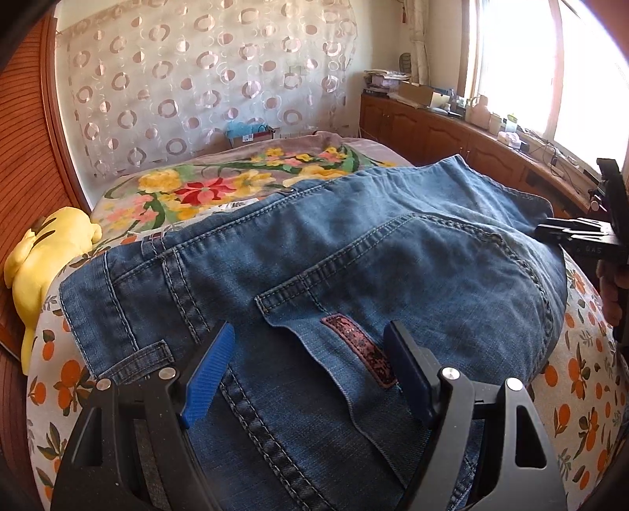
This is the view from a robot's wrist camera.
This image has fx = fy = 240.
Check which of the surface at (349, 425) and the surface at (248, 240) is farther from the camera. That's the surface at (248, 240).
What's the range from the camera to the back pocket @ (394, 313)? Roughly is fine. The camera is 118 millimetres from the back pocket @ (394, 313).
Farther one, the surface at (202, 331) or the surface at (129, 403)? The surface at (202, 331), I'd say.
